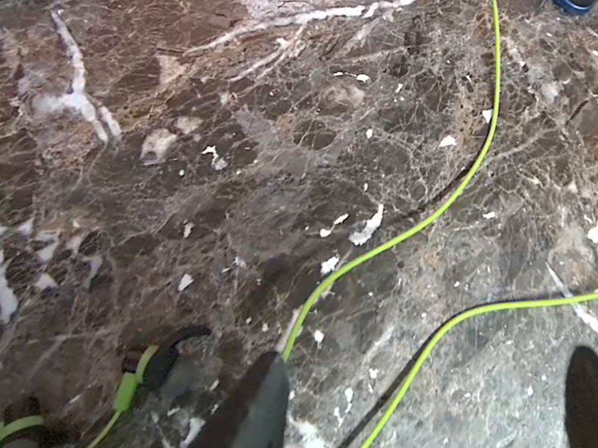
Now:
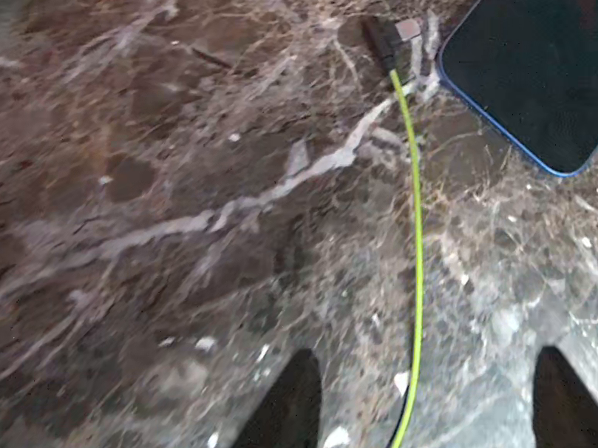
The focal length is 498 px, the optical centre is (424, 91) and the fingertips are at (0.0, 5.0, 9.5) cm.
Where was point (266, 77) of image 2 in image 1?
out of view
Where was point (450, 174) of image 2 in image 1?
[510, 6]
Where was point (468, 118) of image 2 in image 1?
out of view
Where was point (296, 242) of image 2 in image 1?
[416, 30]
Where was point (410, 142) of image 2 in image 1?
out of view
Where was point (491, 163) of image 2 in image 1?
[534, 3]
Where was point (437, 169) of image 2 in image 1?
[502, 2]
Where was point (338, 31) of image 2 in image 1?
out of view
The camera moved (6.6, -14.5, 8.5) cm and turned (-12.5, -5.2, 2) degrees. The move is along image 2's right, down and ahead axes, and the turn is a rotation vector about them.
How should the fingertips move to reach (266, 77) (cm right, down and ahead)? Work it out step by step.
Same point in image 1: out of view, so can't triangulate
Depth ≈ 19.3 cm
Right of the camera = (x - centre x) × depth / focal length = (266 - 424) × 19.3 / 498 = -6.1 cm
Down from the camera = (y - centre y) × depth / focal length = (77 - 91) × 19.3 / 498 = -0.5 cm
From the fingertips = (right, down, depth) - fingertips = (-6.1, -0.5, 19.3) - (0.0, 5.0, 9.5) = (-6.1, -5.5, 9.8) cm
Would the fingertips close on that exact spot? no
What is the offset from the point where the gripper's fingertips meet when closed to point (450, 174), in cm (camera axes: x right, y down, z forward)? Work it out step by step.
Same point in image 1: (510, 6)
Lens distortion: small
With the camera's turn undone = (510, 6) rotated by (12.5, 5.2, -2) degrees = (560, -119)
Disparity in y = -119 - 174 = -293 px
Pixels from centre = -119 - 91 = -210 px
Depth = (focal length × move down - pixels from centre × move ahead) / disparity = (498 × (-14.5) - (-210) × 8.5) / (-293) = (-7221 - (-1785)) / (-293) = -5436 / (-293) = 18.6 cm
Right of the camera ≈ 1.0 cm
Down from the camera ≈ 2.9 cm
From the fingertips = (right, down, depth) - fingertips = (1.0, 2.9, 18.6) - (0.0, 5.0, 9.5) = (1.0, -2.1, 9.1) cm
Would the fingertips close on that exact spot? no
